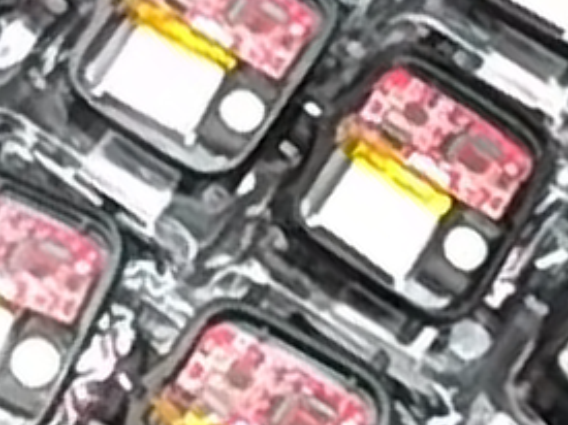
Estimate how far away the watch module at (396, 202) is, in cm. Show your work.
Edge pixels: (490, 86), (367, 291)
True span ~ 4.1 cm
Span in the image = sqrt((490 - 367)**2 + (291 - 86)**2) = 239 px
Focal length ~ 1560 px
Distance from the camera = focal length * true span / span in the image = 1560 * 4.1 / 239 = 26.8 cm
